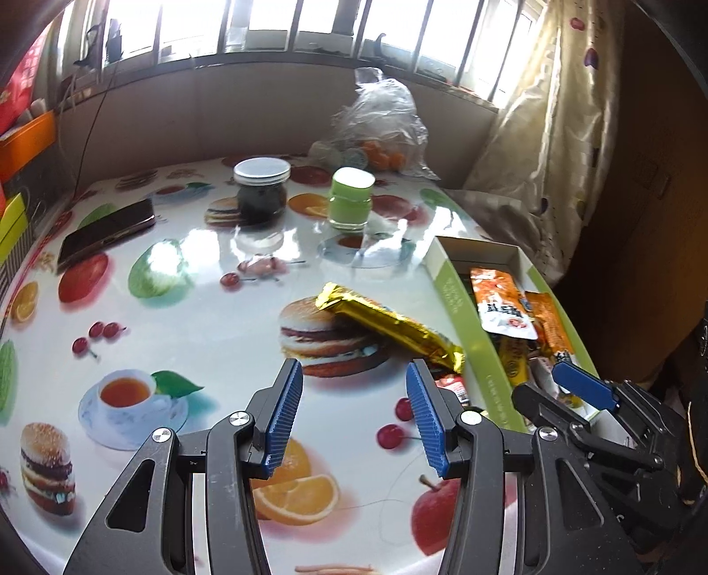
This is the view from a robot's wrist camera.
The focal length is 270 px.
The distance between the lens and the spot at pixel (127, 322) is 184 millimetres.
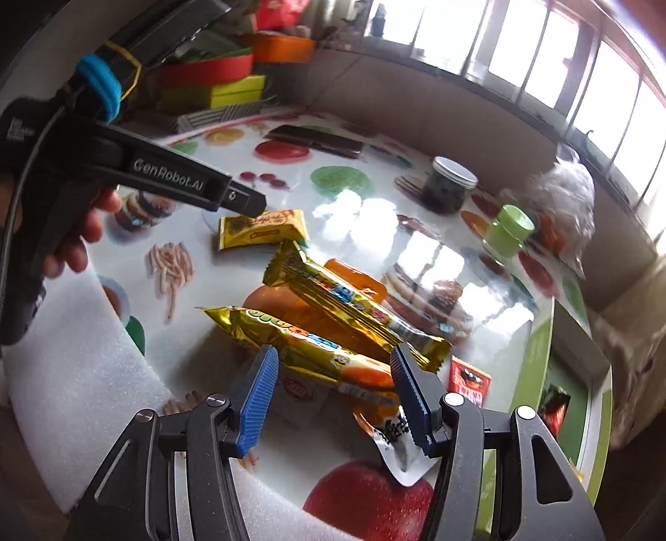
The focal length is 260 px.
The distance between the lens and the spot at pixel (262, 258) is 203 millimetres.
